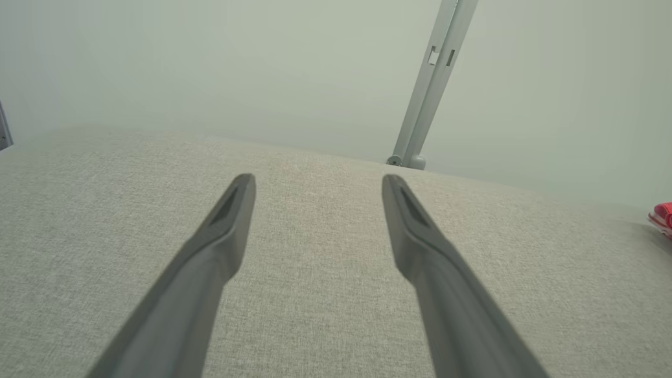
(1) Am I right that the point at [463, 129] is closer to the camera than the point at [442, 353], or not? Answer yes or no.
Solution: no
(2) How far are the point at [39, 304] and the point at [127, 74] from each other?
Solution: 24.2 in
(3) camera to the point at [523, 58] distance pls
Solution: 27.1 in
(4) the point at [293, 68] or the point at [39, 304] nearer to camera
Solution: the point at [39, 304]
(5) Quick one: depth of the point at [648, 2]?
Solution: 25.2 in
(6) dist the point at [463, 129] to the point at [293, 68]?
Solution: 16.7 in
